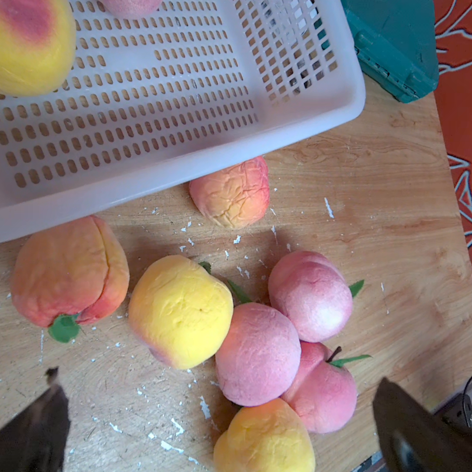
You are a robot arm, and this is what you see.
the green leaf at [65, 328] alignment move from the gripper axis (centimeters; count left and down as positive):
(9, 5)
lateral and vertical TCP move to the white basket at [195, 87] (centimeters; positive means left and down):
(2, -8)
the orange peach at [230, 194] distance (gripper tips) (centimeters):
17
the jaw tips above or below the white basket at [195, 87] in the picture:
below
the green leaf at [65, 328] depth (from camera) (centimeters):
19
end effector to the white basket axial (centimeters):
28
